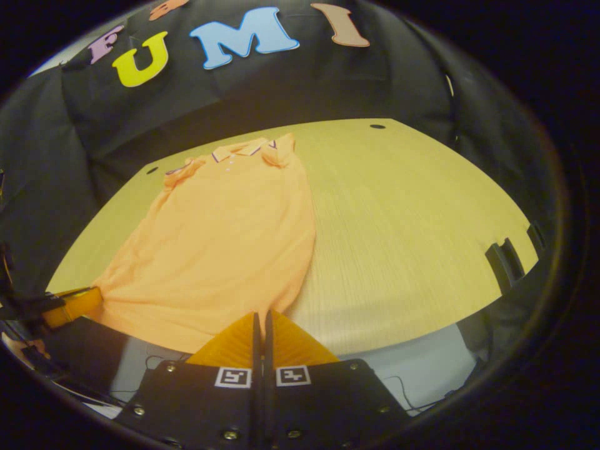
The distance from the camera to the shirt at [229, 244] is 10 in.
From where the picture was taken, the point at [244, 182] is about 14 in away.
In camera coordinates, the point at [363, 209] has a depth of 11 in.
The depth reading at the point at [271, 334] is 4 in.
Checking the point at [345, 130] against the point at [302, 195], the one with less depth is the point at [302, 195].
